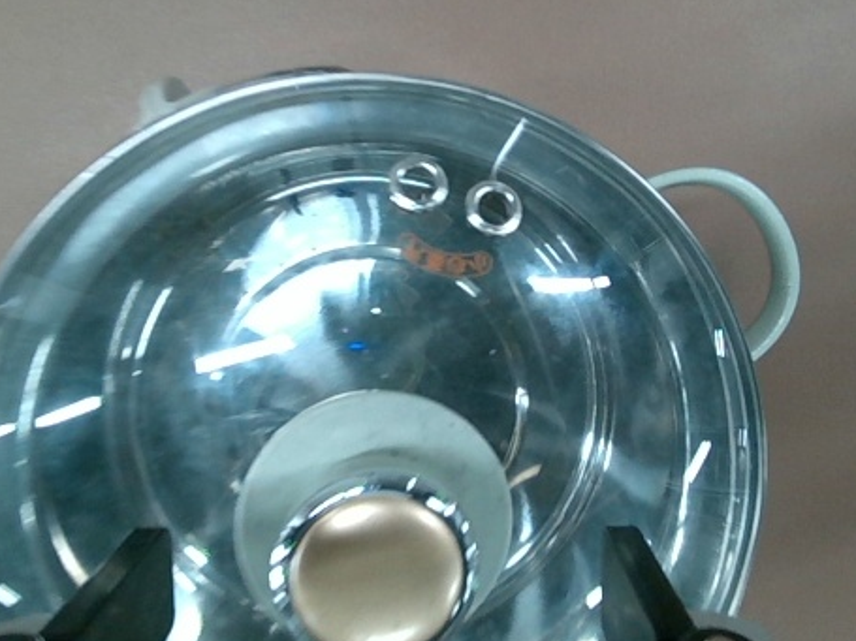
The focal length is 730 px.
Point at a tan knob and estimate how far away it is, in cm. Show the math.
Pixel: (379, 570)
Edge pixels: (315, 640), (440, 515)
Size in pixels = sqrt((440 - 315)^2 + (640 - 515)^2) = 177 px
Physical size: about 3.9 cm
Distance = focal length * physical size / size in pixels = 730 * 3.9 / 177 = 16.1 cm
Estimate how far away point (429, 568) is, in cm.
16.0
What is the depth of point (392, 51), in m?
0.344
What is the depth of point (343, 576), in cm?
15.9
